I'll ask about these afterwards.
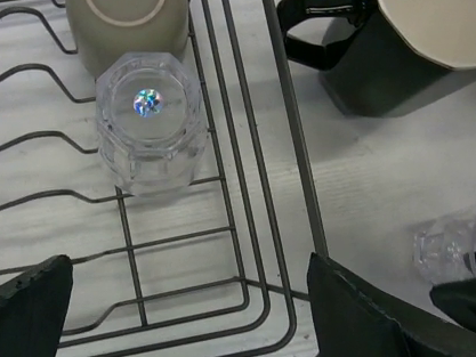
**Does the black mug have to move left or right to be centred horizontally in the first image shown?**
left

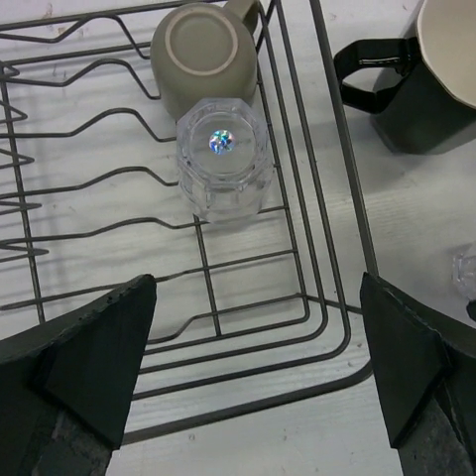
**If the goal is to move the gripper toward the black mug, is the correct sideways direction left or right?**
right

